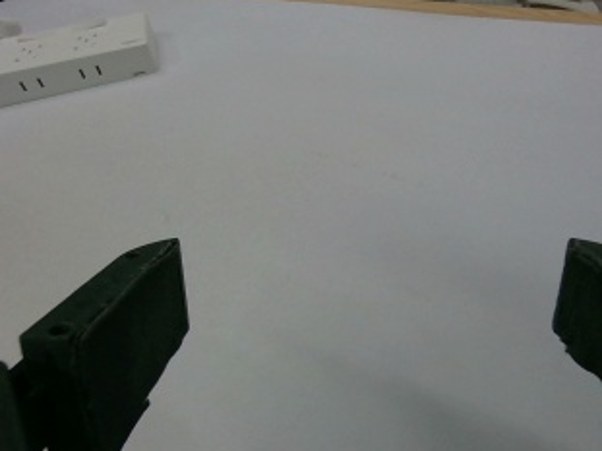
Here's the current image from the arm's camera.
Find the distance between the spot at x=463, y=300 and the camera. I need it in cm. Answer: About 15.5 centimeters.
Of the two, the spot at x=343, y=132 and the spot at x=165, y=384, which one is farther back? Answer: The spot at x=343, y=132.
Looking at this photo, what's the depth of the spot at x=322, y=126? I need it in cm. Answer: About 25.8 centimeters.
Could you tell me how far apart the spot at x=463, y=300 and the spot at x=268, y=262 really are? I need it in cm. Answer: About 8.2 centimeters.
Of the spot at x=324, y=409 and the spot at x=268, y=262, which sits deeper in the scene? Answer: The spot at x=268, y=262.
